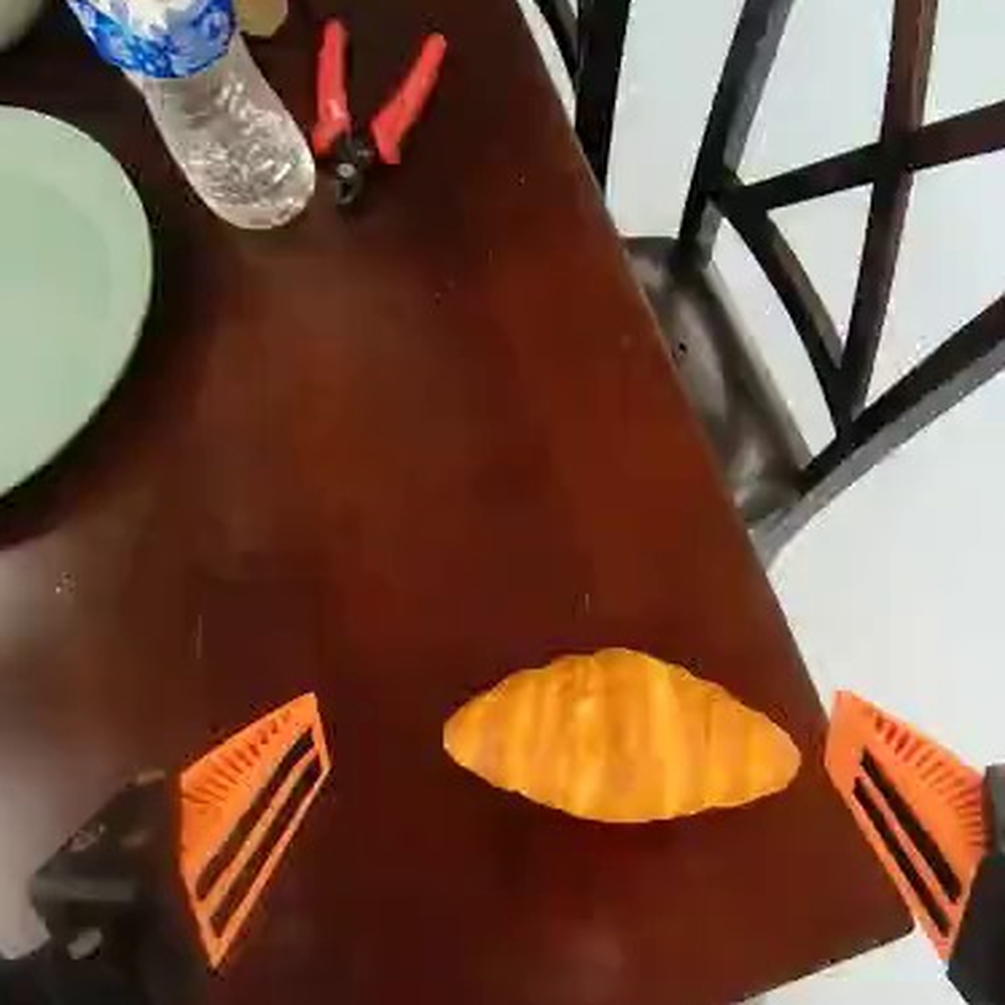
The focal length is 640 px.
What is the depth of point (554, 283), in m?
0.340
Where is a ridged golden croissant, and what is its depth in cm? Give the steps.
Pixel: (619, 737)
Edge pixels: (486, 691), (770, 792)
Span in the image = sqrt((770 - 486)**2 + (792 - 691)**2) = 301 px
Actual span ~ 12.0 cm
Distance from the camera = focal length * actual span / span in the image = 640 * 12.0 / 301 = 25.5 cm
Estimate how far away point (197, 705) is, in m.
0.290
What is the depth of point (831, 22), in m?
1.254
